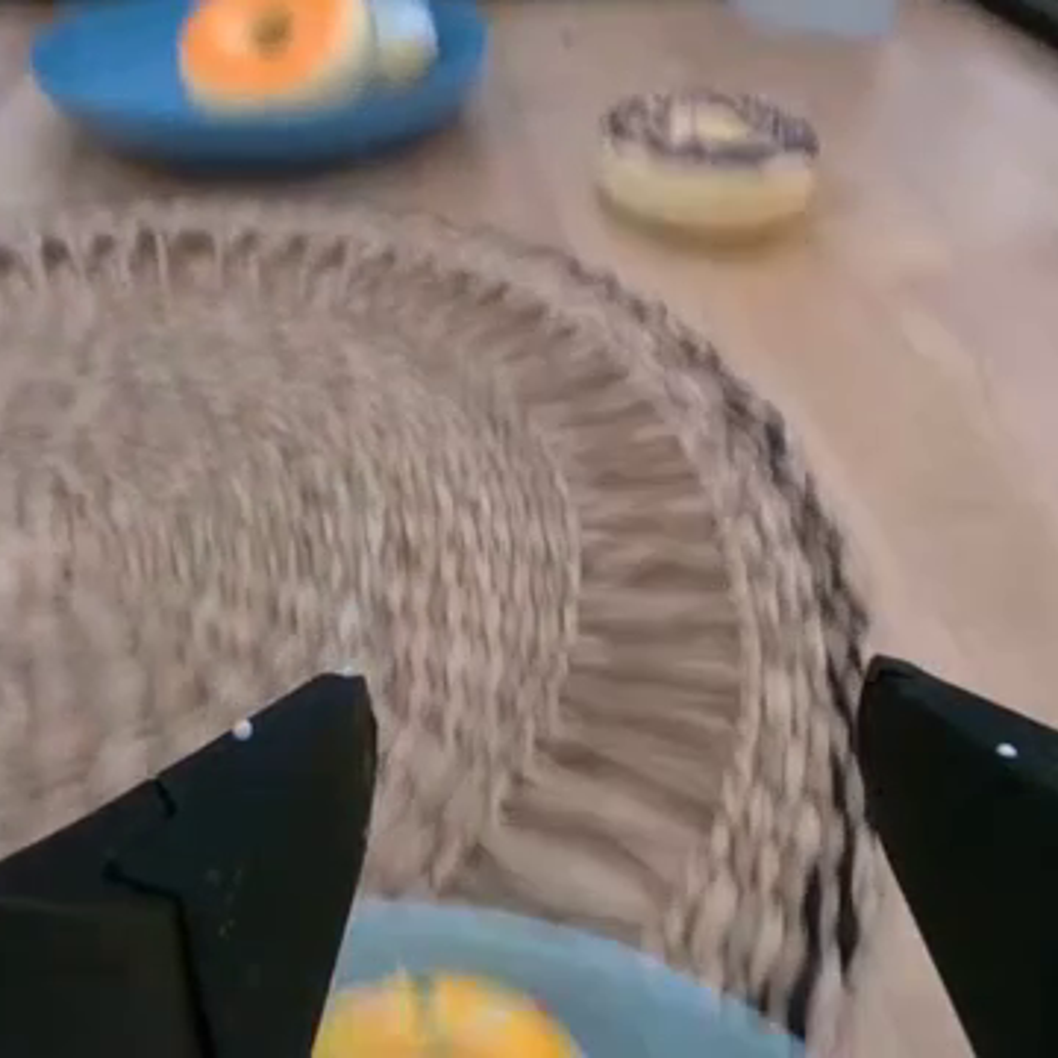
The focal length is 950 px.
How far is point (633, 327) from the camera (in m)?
0.291
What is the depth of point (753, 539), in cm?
22.3
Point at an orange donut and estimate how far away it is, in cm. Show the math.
Pixel: (271, 54)
Endpoints: (180, 54), (371, 54)
Size in pixels = 371 - 180 = 191 px
Actual size ≈ 7.6 cm
Distance = focal length × actual size / size in pixels = 950 × 7.6 / 191 = 37.8 cm
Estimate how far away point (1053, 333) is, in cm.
30.2
